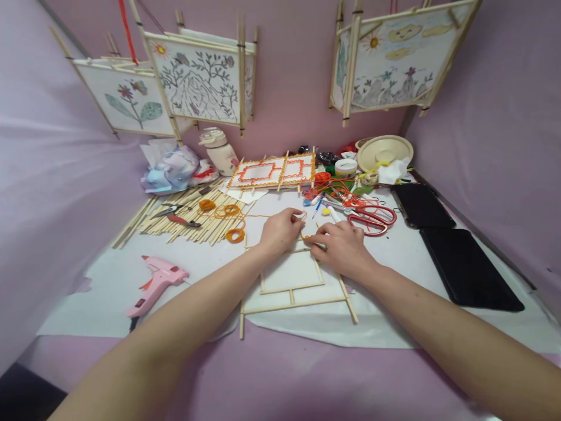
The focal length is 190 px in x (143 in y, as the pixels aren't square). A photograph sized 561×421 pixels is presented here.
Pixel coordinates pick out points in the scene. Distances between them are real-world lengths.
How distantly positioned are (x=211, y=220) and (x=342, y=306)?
0.362 metres

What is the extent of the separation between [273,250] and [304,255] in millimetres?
77

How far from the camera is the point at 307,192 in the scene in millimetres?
478

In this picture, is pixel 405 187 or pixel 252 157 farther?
pixel 252 157

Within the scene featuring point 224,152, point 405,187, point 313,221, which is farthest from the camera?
point 224,152

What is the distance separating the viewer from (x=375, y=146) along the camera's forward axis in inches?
19.87

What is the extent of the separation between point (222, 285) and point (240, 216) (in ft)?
0.779

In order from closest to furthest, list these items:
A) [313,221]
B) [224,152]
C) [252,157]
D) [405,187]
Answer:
[313,221]
[405,187]
[224,152]
[252,157]

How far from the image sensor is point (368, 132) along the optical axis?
561mm

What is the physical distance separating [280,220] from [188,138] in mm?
495

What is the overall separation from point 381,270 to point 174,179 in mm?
572

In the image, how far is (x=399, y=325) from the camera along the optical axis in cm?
24.6

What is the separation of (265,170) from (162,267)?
0.400m

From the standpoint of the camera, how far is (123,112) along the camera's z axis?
40.9 centimetres

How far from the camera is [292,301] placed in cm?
29.2

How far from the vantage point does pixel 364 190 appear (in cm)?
47.0

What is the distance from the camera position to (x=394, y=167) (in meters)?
0.453

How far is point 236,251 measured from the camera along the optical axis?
0.388m

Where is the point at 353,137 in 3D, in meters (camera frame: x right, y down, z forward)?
(0.225, -0.295, 0.573)

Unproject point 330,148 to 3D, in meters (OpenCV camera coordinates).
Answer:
(0.158, -0.261, 0.593)

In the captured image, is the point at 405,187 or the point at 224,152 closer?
the point at 405,187

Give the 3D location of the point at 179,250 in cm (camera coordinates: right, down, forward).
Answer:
(-22.6, 11.7, 41.9)
